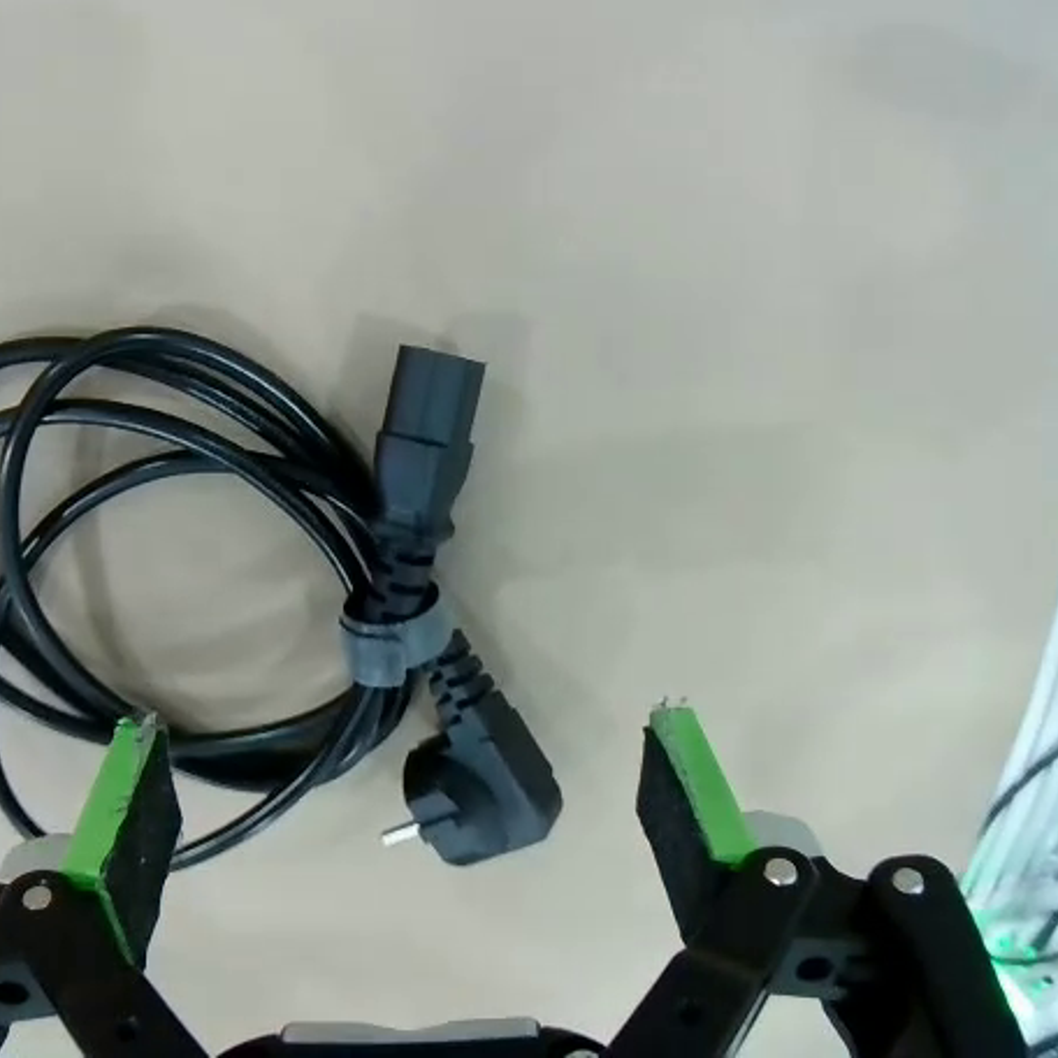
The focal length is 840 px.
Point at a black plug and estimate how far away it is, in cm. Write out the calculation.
Location: (481, 785)
Opposite edges: (428, 740), (553, 776)
Apparent size = sqrt((553 - 428)^2 + (776 - 740)^2) = 130 px
Real size ≈ 3.4 cm
Depth = focal length * real size / apparent size = 840 * 3.4 / 130 = 22.0 cm
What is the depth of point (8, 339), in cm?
18.9
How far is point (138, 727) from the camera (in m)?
0.132
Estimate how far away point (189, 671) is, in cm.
22.1
